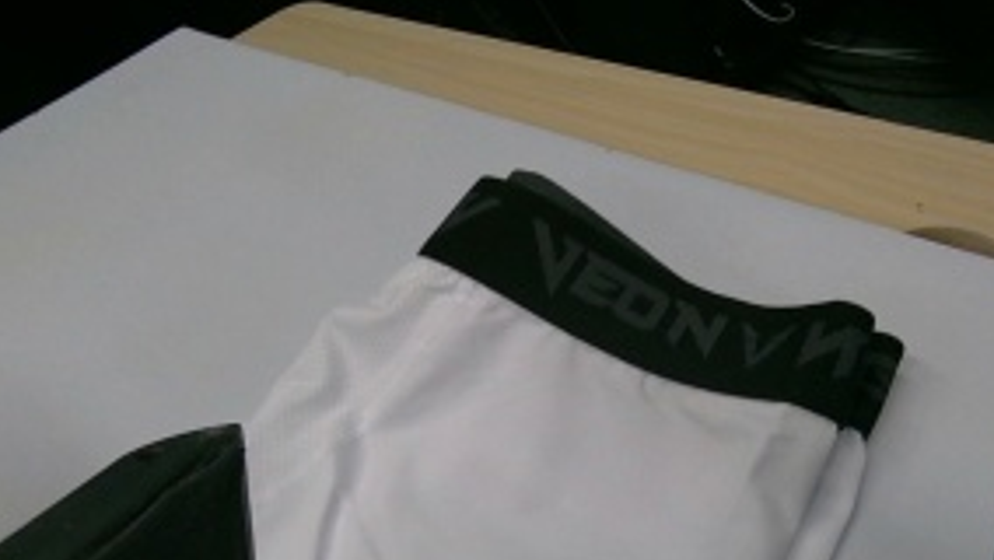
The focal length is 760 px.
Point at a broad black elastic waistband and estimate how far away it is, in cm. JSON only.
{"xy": [806, 355], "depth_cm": 21.1}
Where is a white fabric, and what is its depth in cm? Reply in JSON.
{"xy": [547, 523], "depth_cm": 22.4}
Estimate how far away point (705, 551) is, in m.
0.208
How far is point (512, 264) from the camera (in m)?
0.245
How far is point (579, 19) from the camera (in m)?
1.408
